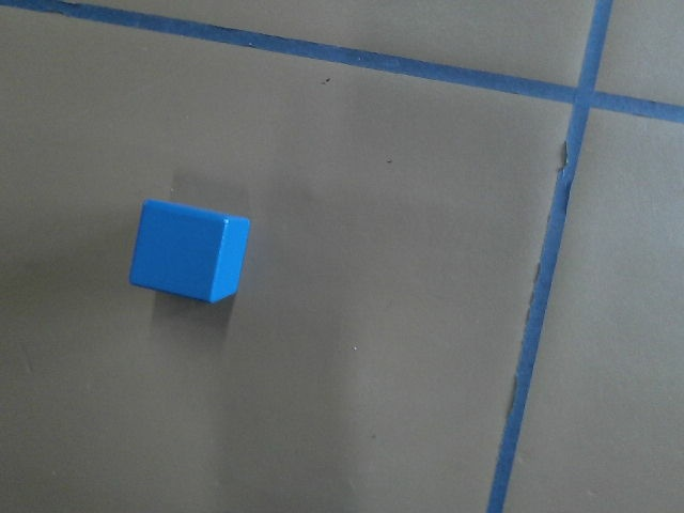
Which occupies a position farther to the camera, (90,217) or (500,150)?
(90,217)

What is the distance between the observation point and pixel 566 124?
1.001 ft

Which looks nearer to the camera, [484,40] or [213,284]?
[213,284]

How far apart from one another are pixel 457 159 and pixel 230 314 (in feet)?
0.582

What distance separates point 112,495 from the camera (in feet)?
1.102

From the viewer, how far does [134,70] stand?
0.322 meters

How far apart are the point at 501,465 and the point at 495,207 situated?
165 millimetres

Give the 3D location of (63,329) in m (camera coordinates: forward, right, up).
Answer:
(0.334, -0.189, -0.051)

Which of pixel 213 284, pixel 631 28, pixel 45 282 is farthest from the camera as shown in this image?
pixel 45 282

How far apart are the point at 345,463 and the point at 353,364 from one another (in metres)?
0.065

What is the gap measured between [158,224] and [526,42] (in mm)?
246

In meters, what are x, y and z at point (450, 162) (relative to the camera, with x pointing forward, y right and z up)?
(0.311, 0.067, 0.058)

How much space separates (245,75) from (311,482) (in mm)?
269

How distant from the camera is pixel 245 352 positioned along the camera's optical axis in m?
0.325

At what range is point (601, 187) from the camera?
306 mm

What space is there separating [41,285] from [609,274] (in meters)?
0.371

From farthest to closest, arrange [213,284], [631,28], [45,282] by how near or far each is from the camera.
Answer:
[45,282] > [631,28] > [213,284]

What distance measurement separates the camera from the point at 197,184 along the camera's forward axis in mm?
323

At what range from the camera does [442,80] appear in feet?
1.014

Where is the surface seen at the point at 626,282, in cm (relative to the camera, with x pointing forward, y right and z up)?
(30.7, 17.6, -1.7)

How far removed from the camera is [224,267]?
0.286 metres

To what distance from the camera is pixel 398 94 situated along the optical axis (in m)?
0.311

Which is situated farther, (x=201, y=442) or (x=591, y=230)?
(x=201, y=442)
